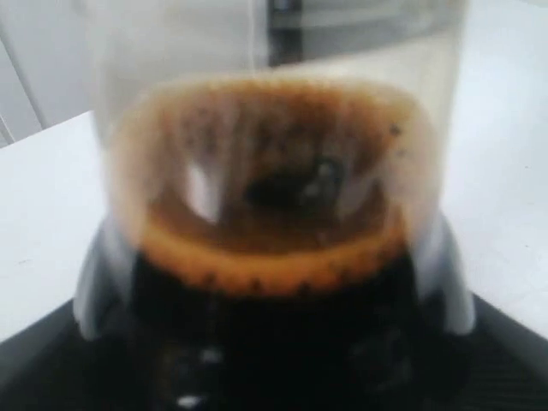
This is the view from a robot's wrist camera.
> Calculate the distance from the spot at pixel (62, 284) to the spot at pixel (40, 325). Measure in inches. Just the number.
8.4
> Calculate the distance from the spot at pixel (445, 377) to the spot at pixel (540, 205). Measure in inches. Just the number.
10.4
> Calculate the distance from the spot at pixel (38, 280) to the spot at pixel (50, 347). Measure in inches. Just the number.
9.1
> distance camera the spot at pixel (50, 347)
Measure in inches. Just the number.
3.0
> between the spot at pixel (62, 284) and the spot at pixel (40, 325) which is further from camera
spot at pixel (62, 284)
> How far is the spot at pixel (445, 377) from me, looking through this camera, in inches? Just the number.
3.9
